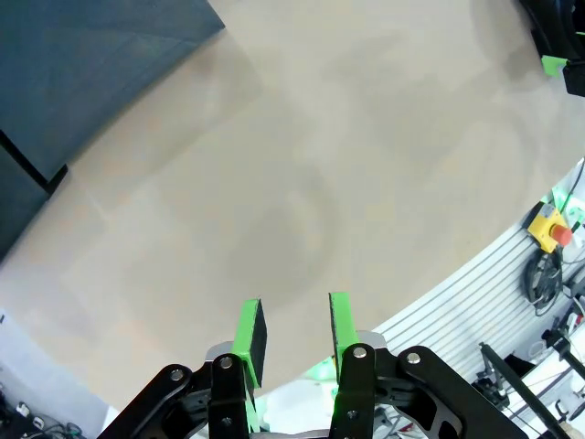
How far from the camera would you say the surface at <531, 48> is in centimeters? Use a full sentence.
In this image, the depth of the surface at <531, 48> is roughly 32.2 cm.
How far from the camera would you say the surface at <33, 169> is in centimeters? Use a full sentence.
In this image, the depth of the surface at <33, 169> is roughly 24.2 cm.
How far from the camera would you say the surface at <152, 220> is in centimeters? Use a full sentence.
In this image, the depth of the surface at <152, 220> is roughly 34.0 cm.
